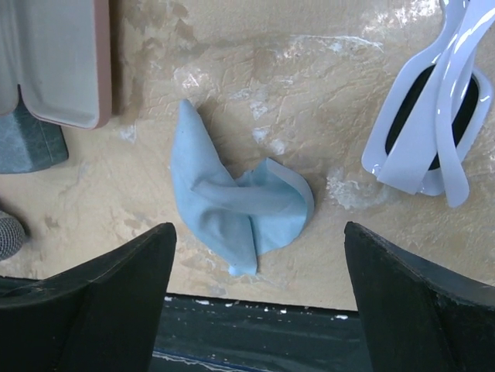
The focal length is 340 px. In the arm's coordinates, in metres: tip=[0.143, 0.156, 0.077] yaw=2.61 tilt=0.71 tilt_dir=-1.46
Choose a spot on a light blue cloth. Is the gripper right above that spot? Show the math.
Light blue cloth: at (260, 211)
Spot straight below the gripper: (305, 210)
Offset right in the picture ≈ -0.022 m
Offset up in the picture ≈ 0.001 m
Picture right, in the arm's axes = (cos(yaw), sin(yaw)) = (cos(2.61), sin(2.61)) = (-0.862, 0.507)
Picture up, in the arm's axes = (-sin(yaw), cos(yaw)) = (-0.507, -0.862)
Move = offset right * picture right + offset up * picture up = -0.022 * (-0.862, 0.507) + 0.001 * (-0.507, -0.862) = (0.018, -0.012) m
New position = tip + move = (0.143, 0.156) + (0.018, -0.012) = (0.161, 0.144) m
Distance to move = sqrt(0.018^2 + (-0.012)^2) = 0.022 m
Lined up (within 0.02 m)? 0.022 >= 0.02, so no
